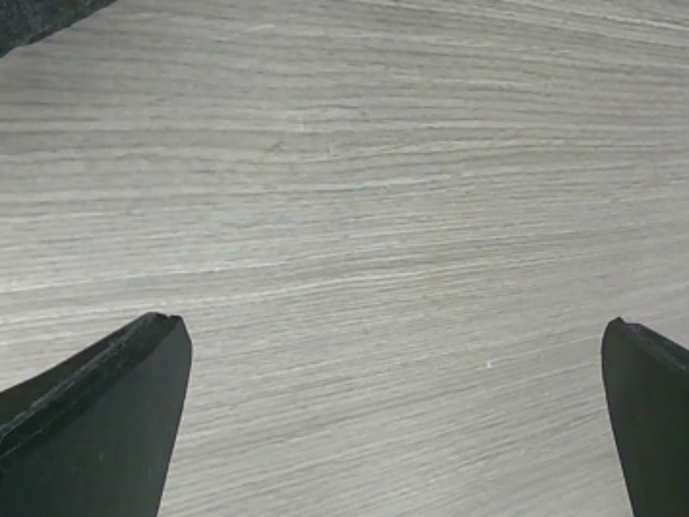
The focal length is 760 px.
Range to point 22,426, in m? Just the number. 0.091
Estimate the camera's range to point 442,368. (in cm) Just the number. 32.3
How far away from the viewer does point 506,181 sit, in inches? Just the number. 11.9
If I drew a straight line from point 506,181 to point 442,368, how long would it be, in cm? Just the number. 8.4
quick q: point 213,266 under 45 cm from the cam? Yes.
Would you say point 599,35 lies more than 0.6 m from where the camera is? No.
